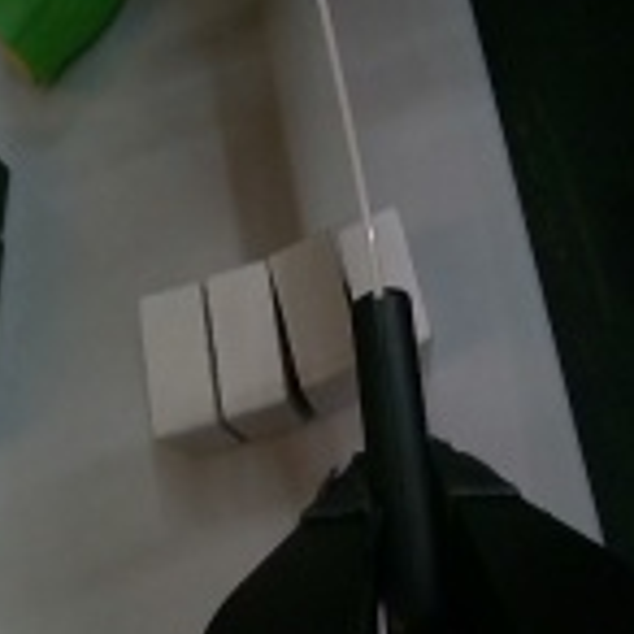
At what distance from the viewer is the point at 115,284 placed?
276 millimetres

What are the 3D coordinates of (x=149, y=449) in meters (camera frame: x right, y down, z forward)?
(-0.062, 0.038, 0.260)

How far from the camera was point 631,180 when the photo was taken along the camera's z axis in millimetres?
253

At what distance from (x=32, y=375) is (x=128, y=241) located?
53mm

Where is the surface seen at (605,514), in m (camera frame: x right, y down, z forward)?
(0.102, 0.052, 0.229)

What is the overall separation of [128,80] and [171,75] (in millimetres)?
18

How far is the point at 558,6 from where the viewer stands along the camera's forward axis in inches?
10.71

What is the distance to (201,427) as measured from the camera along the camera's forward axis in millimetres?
223

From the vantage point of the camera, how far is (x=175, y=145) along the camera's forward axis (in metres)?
0.285

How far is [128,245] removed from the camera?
0.279 meters

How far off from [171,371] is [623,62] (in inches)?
7.55

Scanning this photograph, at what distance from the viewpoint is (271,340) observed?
0.732ft

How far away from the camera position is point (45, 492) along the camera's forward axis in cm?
26.2

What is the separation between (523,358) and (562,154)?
0.205ft

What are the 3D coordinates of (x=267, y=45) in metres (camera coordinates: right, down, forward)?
(-0.019, -0.082, 0.288)

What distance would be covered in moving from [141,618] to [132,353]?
7.5 centimetres

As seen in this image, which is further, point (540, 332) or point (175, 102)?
point (175, 102)

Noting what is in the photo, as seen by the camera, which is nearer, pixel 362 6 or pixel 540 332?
pixel 540 332

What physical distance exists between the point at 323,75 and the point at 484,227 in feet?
0.262

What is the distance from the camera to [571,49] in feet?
0.877
